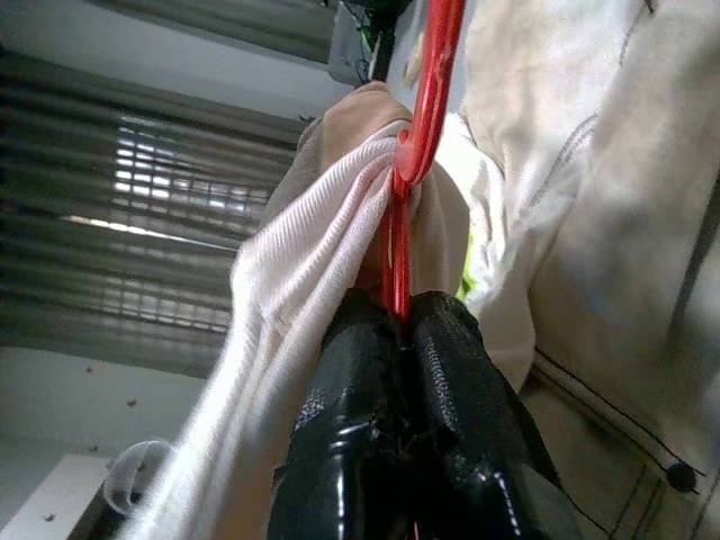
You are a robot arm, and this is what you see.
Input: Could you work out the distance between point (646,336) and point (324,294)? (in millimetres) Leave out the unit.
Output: 127
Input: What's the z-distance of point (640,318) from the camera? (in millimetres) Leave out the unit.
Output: 154
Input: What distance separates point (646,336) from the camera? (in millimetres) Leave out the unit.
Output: 155
